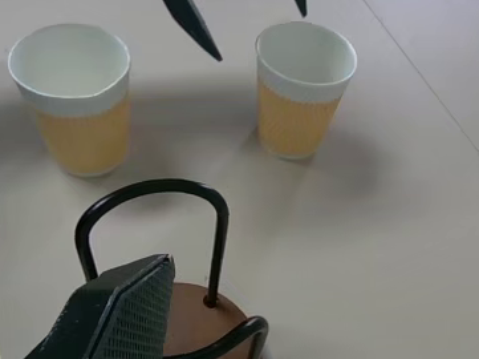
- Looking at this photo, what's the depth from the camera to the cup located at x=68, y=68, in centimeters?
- 35.8 centimeters
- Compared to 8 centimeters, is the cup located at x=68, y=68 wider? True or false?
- false
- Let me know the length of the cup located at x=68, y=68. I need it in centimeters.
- 10.0 centimeters
